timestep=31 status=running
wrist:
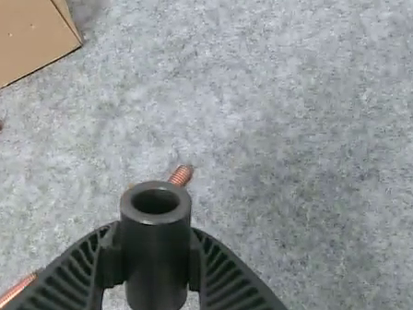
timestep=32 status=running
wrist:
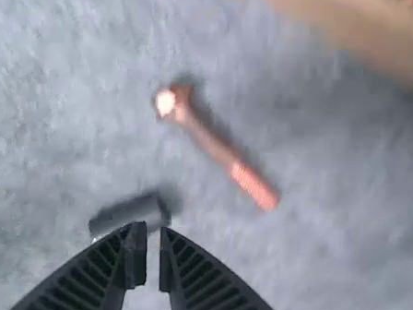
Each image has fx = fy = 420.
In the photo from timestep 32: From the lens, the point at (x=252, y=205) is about 19.9 cm away.
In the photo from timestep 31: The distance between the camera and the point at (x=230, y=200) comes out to 24.0 cm.
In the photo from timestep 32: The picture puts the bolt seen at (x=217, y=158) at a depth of 19.0 cm.
